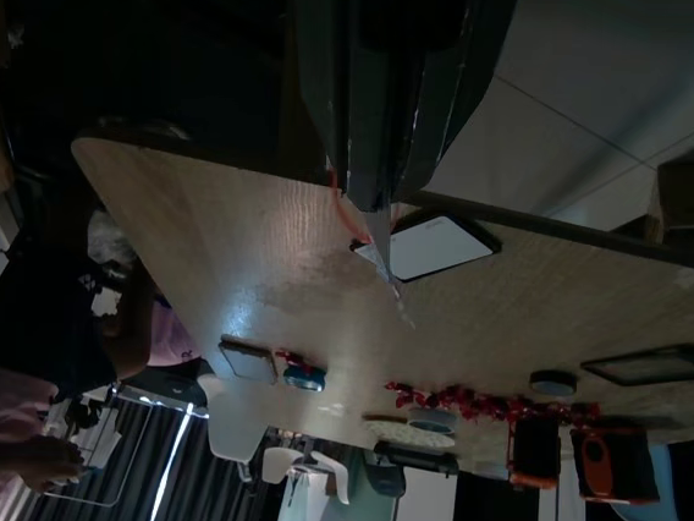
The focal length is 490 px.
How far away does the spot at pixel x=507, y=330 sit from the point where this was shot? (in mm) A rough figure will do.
450mm

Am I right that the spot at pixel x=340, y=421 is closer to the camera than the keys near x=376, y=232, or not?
No

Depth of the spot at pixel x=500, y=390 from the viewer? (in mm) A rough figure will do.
640mm

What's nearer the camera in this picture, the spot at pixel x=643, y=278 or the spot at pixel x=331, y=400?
The spot at pixel x=643, y=278

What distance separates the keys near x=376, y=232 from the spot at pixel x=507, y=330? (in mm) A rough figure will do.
368mm

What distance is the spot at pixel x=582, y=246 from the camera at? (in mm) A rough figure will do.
307mm

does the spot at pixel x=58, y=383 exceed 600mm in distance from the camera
Yes

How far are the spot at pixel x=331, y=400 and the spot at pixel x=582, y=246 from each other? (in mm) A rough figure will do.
664mm

